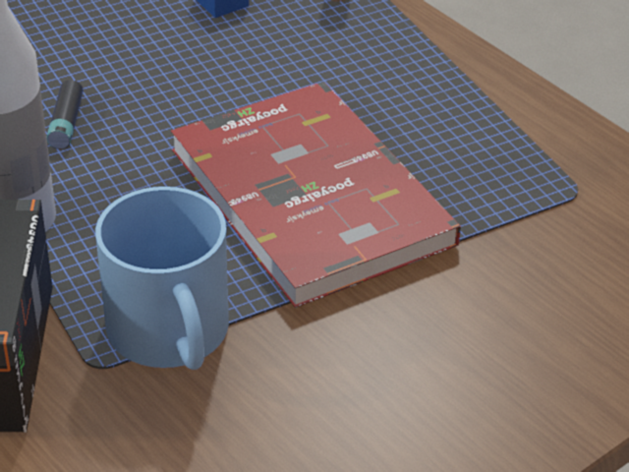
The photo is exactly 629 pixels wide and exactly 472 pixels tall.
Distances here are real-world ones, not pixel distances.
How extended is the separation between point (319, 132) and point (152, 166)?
0.129 m

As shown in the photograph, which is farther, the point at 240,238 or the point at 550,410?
the point at 240,238

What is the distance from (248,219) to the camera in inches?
43.60

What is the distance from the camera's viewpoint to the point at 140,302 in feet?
3.244

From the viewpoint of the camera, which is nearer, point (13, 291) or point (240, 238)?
point (13, 291)

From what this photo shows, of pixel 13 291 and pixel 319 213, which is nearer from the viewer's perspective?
pixel 13 291

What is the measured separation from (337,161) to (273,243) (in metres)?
0.101

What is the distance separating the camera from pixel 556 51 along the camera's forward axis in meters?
2.841

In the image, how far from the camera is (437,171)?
46.47 inches

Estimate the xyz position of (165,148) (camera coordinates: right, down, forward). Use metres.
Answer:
(-0.114, -0.066, 1.196)

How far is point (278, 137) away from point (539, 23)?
1.815 meters

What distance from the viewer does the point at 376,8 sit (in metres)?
1.343

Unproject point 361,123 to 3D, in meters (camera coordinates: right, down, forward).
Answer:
(0.036, -0.086, 1.192)

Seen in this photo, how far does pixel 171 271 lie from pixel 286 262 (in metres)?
0.126

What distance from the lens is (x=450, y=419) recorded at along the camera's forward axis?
0.999m

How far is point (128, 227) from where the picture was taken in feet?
3.406

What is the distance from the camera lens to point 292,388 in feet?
3.337
